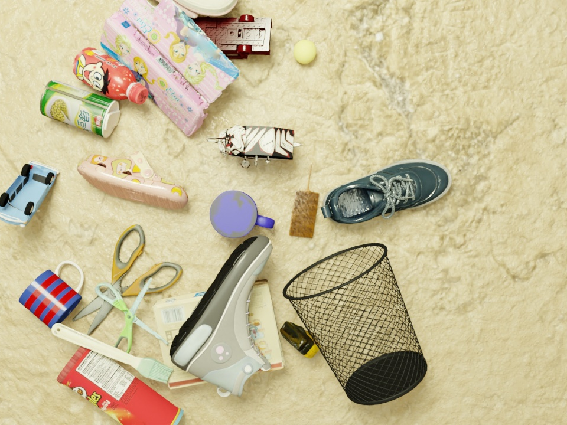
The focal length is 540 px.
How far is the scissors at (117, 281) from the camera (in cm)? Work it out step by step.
Opposite edges: (72, 319), (144, 247)
Actual size across the view ≈ 18.4 cm
Apparent size = √((144 − 72)² + (319 − 247)²) = 102 px
Depth = focal length × actual size / apparent size = 540 × 18.4 / 102 = 97.4 cm
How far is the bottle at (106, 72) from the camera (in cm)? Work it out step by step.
Opposite edges: (76, 55), (144, 102)
Actual size across the view ≈ 14.1 cm
Apparent size = √((144 − 76)² + (102 − 55)²) = 83 px
Depth = focal length × actual size / apparent size = 540 × 14.1 / 83 = 91.7 cm
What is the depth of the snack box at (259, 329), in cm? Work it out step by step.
Opposite edges: (160, 345), (276, 323)
Actual size across the view ≈ 21.0 cm
Apparent size = √((276 − 160)² + (345 − 323)²) = 118 px
Depth = focal length × actual size / apparent size = 540 × 21.0 / 118 = 96.1 cm
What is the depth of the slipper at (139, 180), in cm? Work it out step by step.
Opposite edges: (77, 167), (187, 194)
Actual size across the view ≈ 19.8 cm
Apparent size = √((187 − 77)² + (194 − 167)²) = 113 px
Depth = focal length × actual size / apparent size = 540 × 19.8 / 113 = 94.6 cm
